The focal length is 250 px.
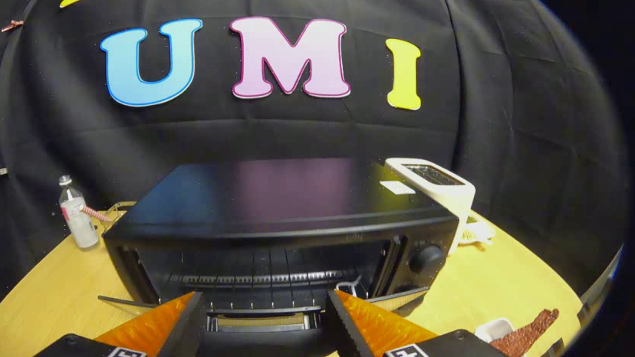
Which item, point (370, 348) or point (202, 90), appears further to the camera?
point (202, 90)

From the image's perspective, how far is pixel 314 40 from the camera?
0.686 m

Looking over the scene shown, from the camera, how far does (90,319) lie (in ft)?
0.642

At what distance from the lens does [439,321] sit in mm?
273

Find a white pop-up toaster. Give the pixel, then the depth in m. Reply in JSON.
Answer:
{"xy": [439, 185], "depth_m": 0.396}

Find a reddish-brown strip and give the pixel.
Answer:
(528, 335)

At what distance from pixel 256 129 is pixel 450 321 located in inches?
27.41

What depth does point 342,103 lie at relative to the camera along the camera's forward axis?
0.773 meters

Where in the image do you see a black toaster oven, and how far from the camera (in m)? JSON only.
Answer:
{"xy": [286, 204], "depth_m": 0.234}

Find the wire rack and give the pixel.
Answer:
(255, 279)

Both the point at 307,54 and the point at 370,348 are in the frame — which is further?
the point at 307,54

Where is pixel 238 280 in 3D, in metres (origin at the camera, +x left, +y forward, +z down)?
(0.101, 0.296, 0.157)

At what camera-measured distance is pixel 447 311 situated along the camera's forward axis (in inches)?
11.41

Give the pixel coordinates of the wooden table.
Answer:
(485,285)

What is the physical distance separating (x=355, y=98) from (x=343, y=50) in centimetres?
18.9

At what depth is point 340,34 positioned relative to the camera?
2.314ft

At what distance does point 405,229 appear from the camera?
0.673 feet

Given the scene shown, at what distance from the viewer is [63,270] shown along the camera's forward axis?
10.66 inches

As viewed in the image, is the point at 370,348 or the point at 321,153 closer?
the point at 370,348

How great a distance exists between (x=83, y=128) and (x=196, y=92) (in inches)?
14.94

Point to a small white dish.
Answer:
(495,329)

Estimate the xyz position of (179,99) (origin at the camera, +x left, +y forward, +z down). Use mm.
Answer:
(372, 600, -265)

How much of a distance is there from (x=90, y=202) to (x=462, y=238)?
1043 millimetres
